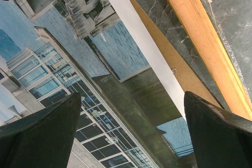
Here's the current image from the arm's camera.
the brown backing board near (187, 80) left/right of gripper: right
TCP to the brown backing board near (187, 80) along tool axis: 2.1 cm
